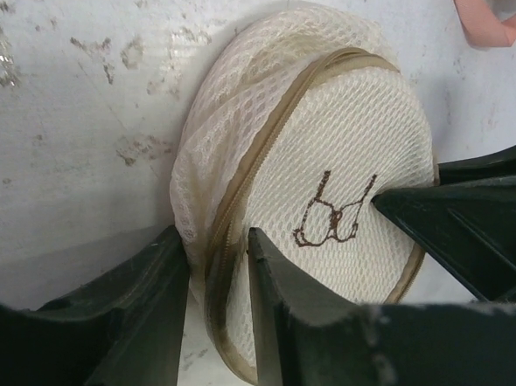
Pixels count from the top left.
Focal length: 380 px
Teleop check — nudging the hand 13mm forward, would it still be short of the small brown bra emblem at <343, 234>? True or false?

True.

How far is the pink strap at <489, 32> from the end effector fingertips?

Something like 292mm.

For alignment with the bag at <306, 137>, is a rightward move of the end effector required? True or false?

True.

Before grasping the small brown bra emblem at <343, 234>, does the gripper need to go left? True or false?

False.

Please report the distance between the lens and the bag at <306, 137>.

About 154mm.

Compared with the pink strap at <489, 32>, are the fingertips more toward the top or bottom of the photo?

The fingertips are closer to the bottom edge than the pink strap at <489, 32>.

